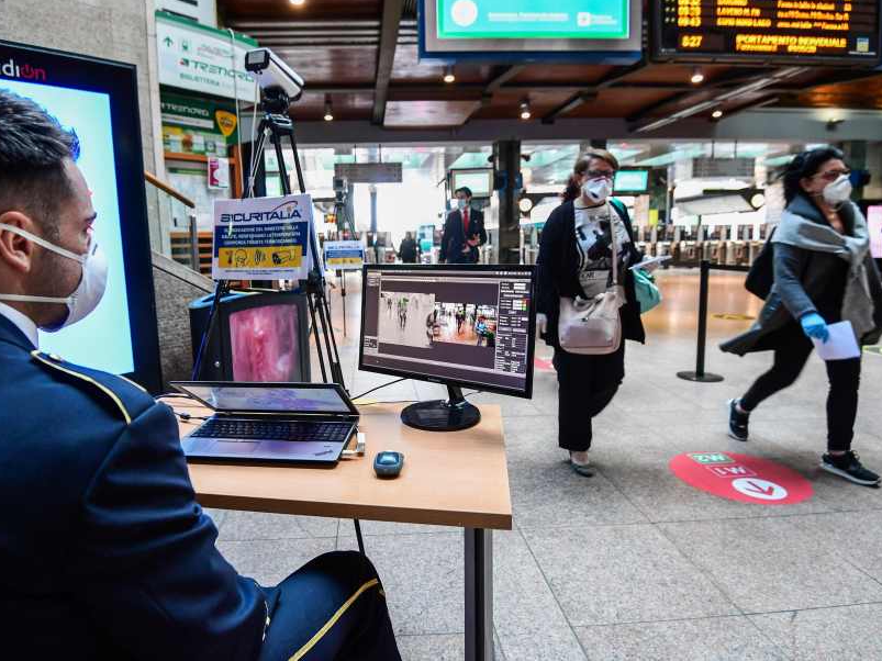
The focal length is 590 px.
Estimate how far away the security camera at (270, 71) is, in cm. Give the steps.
Edges: (246, 52), (298, 99)
Real size: about 27.0 cm
Apparent size = sqrt((298 - 246)^2 + (99 - 52)^2) = 70 px
Depth = focal length * real size / apparent size = 590 * 27.0 / 70 = 227.6 cm
